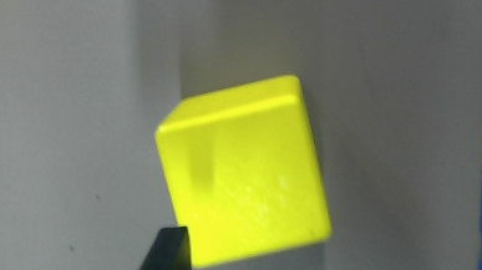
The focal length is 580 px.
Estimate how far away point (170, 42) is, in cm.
22.8
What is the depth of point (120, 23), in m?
0.227
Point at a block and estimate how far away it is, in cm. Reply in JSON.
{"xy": [244, 169], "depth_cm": 18.5}
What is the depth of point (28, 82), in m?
0.229
